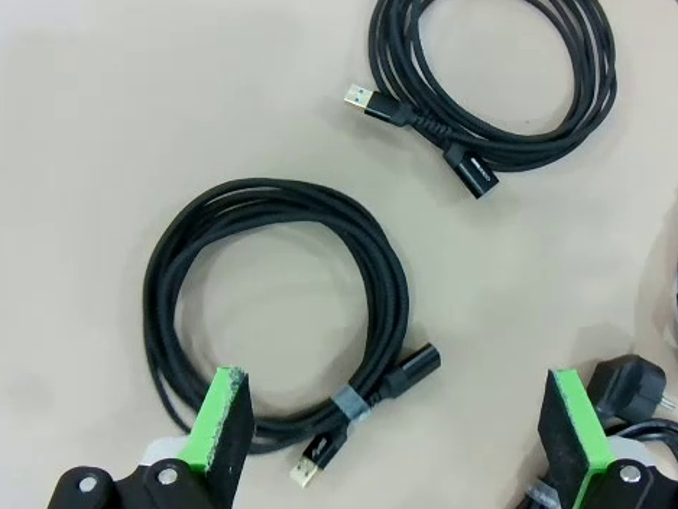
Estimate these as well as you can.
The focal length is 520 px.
distance from camera to the tabletop located at column 90, row 61 (cm):
27.0
lens-to-desk located at column 61, row 61 distance (cm):
26.9
lens-to-pixel column 6, row 22 distance (cm):
26.9
distance camera to pixel column 667, row 370 (cm):
27.9
pixel column 310, row 394 depth from viewpoint (cm):
26.2
depth at pixel column 285, row 281 (cm):
26.7
